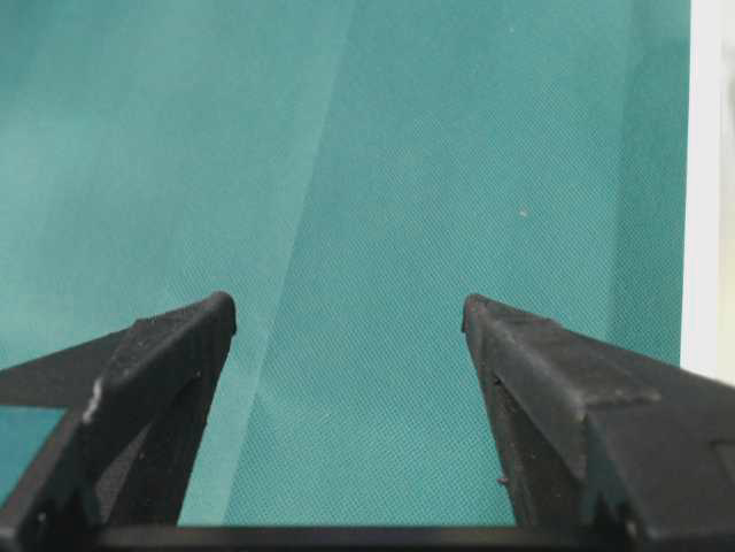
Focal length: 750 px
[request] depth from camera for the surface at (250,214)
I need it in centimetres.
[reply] 28.8 centimetres
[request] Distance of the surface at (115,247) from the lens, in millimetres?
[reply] 282 millimetres
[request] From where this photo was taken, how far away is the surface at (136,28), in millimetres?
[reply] 317 millimetres
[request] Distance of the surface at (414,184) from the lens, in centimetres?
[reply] 29.3 centimetres
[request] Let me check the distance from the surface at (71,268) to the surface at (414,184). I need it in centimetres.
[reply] 13.4 centimetres
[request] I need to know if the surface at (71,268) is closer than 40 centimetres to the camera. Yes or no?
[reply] Yes
